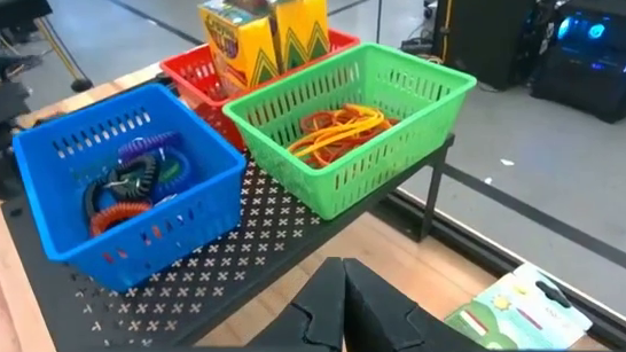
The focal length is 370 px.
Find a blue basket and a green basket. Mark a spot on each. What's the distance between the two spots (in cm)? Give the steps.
Blue basket: at (64, 149), depth ≈ 28.5 cm
Green basket: at (373, 76), depth ≈ 33.1 cm
Offset in the image plane ≈ 25.6 cm
Depth offset = 33.1 − 28.5 = 4.6 cm
Straight-line distance = √(offset in the image plane² + depth offset²) = √(25.6² + 4.6²) = 26.0 cm
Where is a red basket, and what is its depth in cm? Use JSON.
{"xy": [189, 68], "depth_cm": 35.3}
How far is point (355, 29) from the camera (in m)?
3.056
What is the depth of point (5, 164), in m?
0.401
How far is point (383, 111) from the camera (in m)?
0.340
